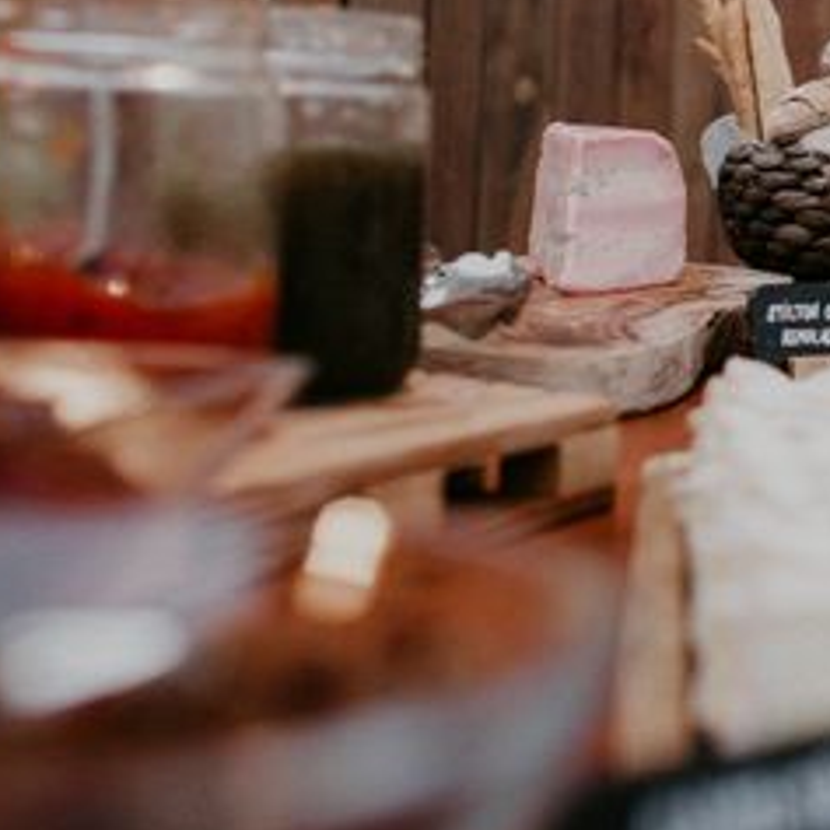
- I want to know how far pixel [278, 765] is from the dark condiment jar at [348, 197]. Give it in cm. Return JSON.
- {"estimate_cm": 37.8}
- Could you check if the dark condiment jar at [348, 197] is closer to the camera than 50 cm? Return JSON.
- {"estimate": false}
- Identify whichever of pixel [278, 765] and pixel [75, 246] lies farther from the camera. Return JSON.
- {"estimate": "pixel [75, 246]"}
